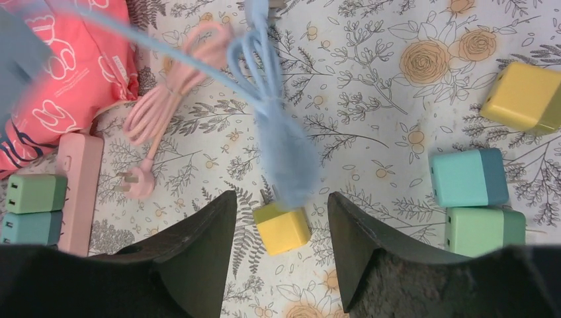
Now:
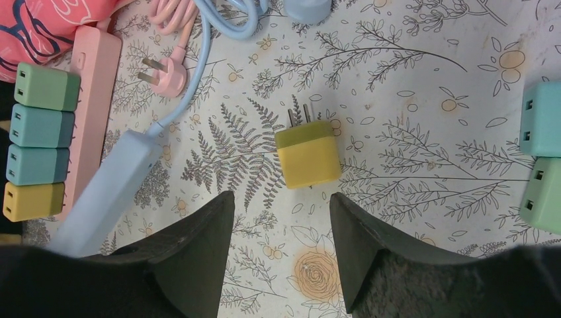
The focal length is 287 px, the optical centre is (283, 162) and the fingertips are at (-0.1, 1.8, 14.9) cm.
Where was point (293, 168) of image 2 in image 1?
[271, 237]
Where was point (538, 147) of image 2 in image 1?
[443, 201]
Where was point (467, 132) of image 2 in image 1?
[397, 191]
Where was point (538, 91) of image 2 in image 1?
[434, 162]
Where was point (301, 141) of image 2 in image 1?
[275, 214]
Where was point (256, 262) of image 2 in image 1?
out of view
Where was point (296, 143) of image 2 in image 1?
[272, 216]
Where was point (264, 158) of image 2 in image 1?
[245, 230]
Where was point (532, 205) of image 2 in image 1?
[449, 242]
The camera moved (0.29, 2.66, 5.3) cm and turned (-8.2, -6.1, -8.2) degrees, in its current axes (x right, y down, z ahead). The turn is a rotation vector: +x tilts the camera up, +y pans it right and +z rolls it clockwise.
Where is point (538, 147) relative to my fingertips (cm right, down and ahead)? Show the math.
Same point in image 1: (443, 201)
Lens distortion: small
With the camera's turn undone = (443, 201) rotated by (8.2, 6.1, 8.2) degrees = (478, 187)
Parallax in x = 478 − 538 = -60 px
Pixels from centre = 478 − 283 = 195 px
Depth = (focal length × move right − pixels from centre × move ahead) ÷ parallax = (287 × 0.29 − 195 × 5.3) ÷ (-60) = (83.23 − 1033.5) ÷ (-60) = -950.27 ÷ (-60) = 15.8 cm
Right of the camera ≈ 14.2 cm
Down from the camera ≈ -0.8 cm
From the fingertips = (right, down, depth) − fingertips = (14.2, -0.8, 15.8) − (-0.1, 1.8, 14.9) = (14.3, -2.6, 0.9) cm
Between the fingers? no
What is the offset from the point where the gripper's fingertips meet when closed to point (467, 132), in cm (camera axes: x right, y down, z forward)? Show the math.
Same point in image 1: (397, 191)
Lens distortion: small
With the camera's turn undone = (397, 191) rotated by (8.2, 6.1, 8.2) degrees = (430, 169)
Parallax in x = 430 − 467 = -37 px
Pixels from centre = 430 − 283 = 147 px
Depth = (focal length × move right − pixels from centre × move ahead) ÷ parallax = (287 × 0.29 − 147 × 5.3) ÷ (-37) = (83.23 − 779.1) ÷ (-37) = -695.87 ÷ (-37) = 18.8 cm
Right of the camera ≈ 12.2 cm
Down from the camera ≈ -2.0 cm
From the fingertips = (right, down, depth) − fingertips = (12.2, -2.0, 18.8) − (-0.1, 1.8, 14.9) = (12.3, -3.8, 3.9) cm
Between the fingers? no
